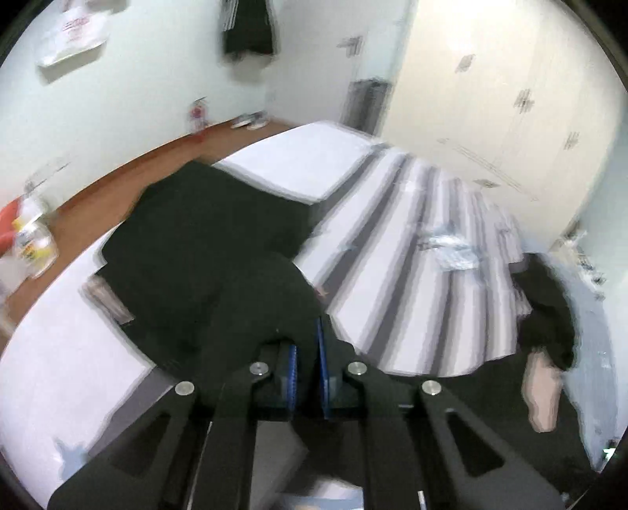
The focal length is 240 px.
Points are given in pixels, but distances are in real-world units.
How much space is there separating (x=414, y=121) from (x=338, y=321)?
4.702 ft

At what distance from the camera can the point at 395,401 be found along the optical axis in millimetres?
61

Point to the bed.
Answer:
[70,353]

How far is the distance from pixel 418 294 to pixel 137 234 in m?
0.449

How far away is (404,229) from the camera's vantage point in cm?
48.5

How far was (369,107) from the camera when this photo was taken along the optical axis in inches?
54.15

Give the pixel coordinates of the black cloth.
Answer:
[243,298]

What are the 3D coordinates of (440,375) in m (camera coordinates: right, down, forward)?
(0.191, 0.168, 0.279)

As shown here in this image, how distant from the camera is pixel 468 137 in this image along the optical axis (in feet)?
3.586

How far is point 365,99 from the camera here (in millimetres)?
1353

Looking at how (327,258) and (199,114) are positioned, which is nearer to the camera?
(327,258)

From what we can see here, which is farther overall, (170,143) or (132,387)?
(170,143)

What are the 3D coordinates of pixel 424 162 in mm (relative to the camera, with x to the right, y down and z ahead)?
(469, -384, 828)

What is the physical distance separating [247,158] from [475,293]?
0.618 metres

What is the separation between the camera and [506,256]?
52.9 centimetres

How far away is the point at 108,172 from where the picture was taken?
1.167m

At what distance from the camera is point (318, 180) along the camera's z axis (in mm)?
546

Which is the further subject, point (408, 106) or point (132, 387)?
point (408, 106)

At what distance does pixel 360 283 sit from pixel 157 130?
6.007ft
